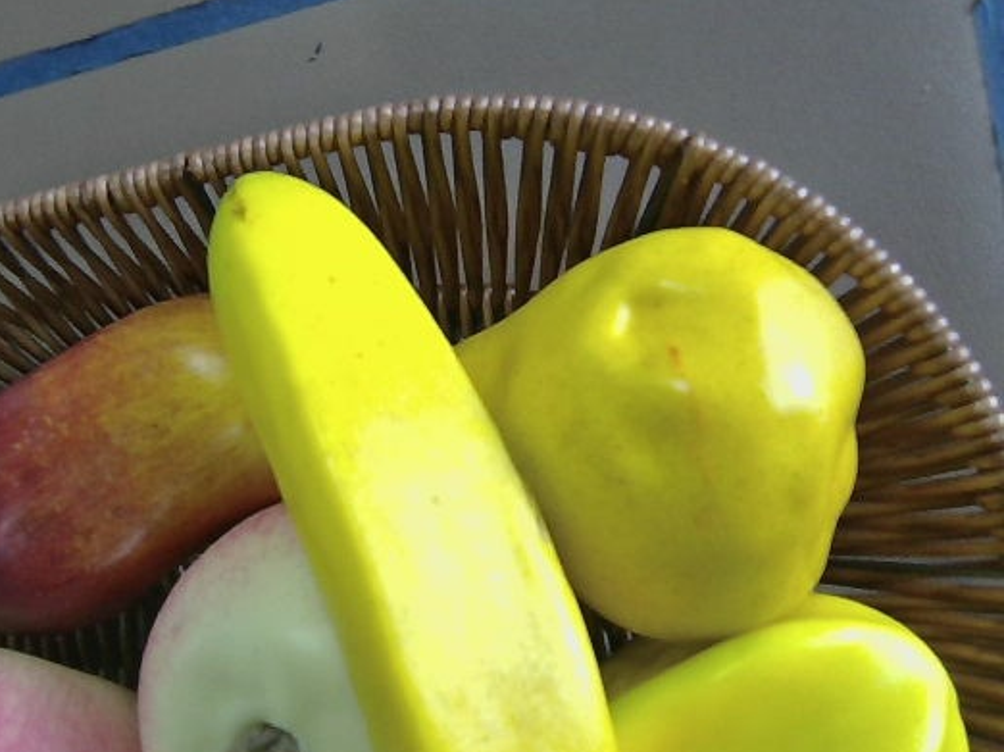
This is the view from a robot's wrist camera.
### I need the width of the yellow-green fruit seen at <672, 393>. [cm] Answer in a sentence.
A grasp on the yellow-green fruit seen at <672, 393> requires a jaw opening of about 6.1 centimeters.

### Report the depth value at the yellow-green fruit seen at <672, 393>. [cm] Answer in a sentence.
The camera is separated from the yellow-green fruit seen at <672, 393> by 13.9 centimeters.

